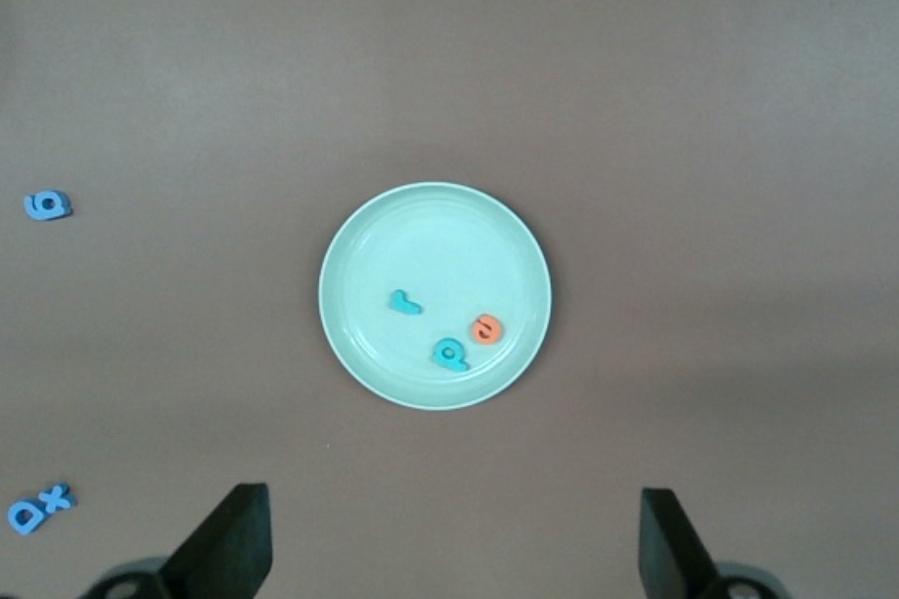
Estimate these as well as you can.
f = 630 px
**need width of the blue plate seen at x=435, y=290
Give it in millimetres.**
199 mm

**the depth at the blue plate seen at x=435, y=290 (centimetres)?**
55.8 cm

